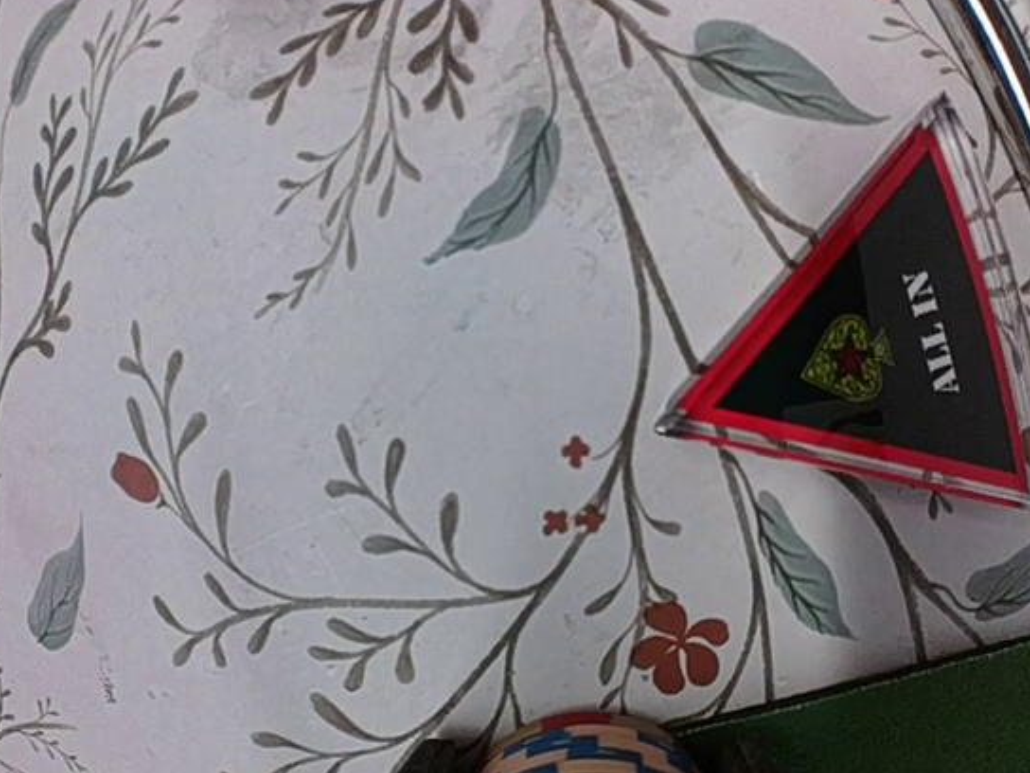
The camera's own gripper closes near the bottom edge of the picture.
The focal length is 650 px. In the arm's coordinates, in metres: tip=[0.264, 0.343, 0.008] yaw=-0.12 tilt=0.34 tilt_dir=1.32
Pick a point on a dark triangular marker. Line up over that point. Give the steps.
Dark triangular marker: pixel (871, 364)
Going straight down, the gripper lands at: (590, 763)
Gap right in the image ≈ 0.042 m
Gap up in the image ≈ 0.062 m
Image right, in the arm's axes = (cos(yaw), sin(yaw)) = (cos(-0.12), sin(-0.12)) = (0.993, -0.120)
Image up, in the arm's axes = (-sin(yaw), cos(yaw)) = (0.120, 0.993)
Move = gap right * image right + gap up * image up = 0.042 * (0.993, -0.120) + 0.062 * (0.120, 0.993) = (0.049, 0.057) m
New position = tip + move = (0.264, 0.343) + (0.049, 0.057) = (0.313, 0.400) m
Length of the move = sqrt(0.049^2 + 0.057^2) = 0.075 m
Lined up before the move (within 0.02 m)? 0.075 >= 0.02, so no
